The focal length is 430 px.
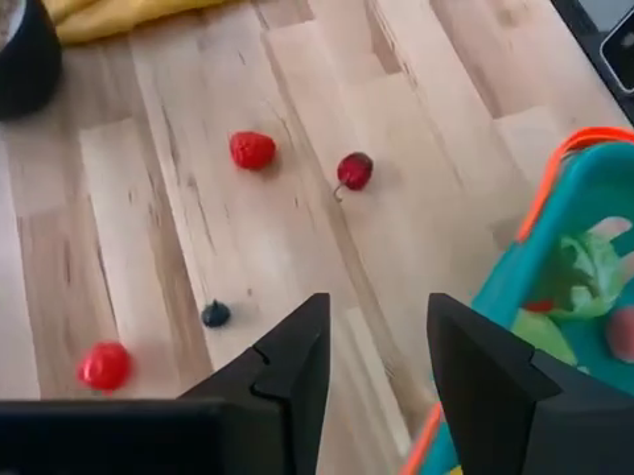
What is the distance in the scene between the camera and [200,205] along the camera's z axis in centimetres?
26.8

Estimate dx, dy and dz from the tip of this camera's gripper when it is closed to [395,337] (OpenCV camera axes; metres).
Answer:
(0.027, 0.037, 0.133)

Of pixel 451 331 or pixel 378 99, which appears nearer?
pixel 451 331

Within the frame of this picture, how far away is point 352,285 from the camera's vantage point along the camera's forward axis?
25.1 centimetres

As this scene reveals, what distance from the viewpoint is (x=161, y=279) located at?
0.25 metres

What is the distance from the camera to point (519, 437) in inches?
2.38

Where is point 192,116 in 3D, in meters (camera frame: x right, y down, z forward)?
(-0.082, -0.080, 0.289)

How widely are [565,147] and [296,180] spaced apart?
15.4 cm

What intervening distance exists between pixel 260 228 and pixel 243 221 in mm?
12

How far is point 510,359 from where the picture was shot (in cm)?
6.8

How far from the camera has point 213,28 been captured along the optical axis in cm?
31.3

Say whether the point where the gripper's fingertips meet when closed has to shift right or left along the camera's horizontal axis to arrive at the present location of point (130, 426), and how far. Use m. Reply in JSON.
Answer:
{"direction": "left", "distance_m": 0.033}

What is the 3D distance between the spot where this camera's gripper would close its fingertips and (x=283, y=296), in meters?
0.15

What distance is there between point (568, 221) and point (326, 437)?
169 millimetres

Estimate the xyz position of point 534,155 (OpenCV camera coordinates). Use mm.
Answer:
(147, -56, 279)

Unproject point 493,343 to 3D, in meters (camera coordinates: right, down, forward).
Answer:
(0.032, 0.019, 0.074)

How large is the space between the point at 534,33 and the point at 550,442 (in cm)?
34.4

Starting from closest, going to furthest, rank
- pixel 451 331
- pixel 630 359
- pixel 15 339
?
pixel 451 331 < pixel 630 359 < pixel 15 339

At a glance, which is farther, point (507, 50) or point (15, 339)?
point (507, 50)

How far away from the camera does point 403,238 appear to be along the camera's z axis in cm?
26.0

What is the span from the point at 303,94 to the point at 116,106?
0.404 ft

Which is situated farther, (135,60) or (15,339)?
(135,60)

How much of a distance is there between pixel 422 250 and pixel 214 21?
222mm

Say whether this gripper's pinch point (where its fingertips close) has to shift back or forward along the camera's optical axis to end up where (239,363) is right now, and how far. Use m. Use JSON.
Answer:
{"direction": "back", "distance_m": 0.039}

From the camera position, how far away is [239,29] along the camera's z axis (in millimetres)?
313

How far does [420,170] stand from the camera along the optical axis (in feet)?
0.90

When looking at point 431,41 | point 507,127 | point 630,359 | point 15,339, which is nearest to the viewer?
point 630,359
